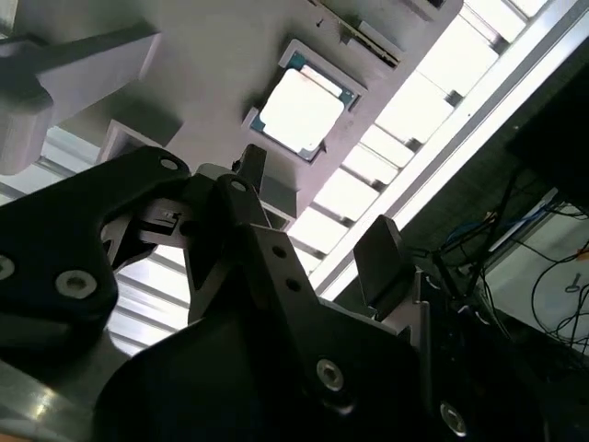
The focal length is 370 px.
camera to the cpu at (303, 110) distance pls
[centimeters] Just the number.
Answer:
22.6
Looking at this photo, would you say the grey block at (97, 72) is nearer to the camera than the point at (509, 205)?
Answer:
Yes.
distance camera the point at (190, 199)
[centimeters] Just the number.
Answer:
10.8
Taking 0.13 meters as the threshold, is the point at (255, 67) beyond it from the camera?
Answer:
Yes.
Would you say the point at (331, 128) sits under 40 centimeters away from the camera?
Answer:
Yes.
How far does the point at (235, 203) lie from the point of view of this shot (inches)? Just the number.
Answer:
4.1
